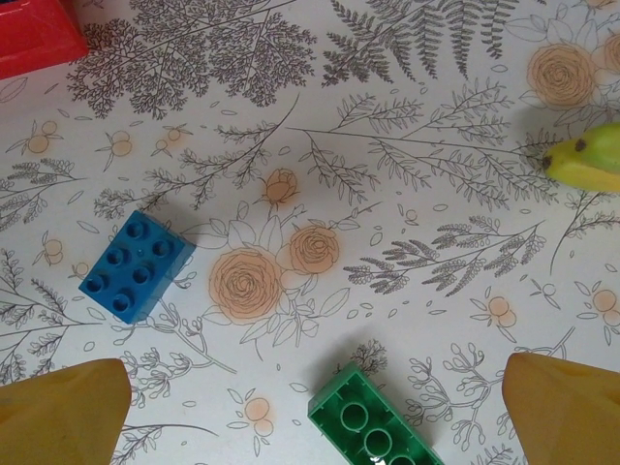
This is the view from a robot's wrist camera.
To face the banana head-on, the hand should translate 12 centimeters to the right and 3 centimeters up.
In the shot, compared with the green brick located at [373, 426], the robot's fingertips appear higher.
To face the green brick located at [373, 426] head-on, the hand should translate 3 centimeters to the right and 8 centimeters down.
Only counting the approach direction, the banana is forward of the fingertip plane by 10 centimeters.
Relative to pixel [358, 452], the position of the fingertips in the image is higher.
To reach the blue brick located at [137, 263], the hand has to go left.
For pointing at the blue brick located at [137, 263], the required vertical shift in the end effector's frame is down.
